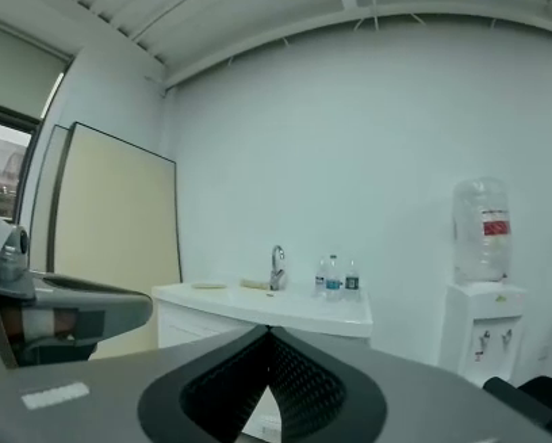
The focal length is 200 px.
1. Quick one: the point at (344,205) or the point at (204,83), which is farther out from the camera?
point at (204,83)
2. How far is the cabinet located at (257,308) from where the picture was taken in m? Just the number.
0.73
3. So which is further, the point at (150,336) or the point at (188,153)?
point at (188,153)
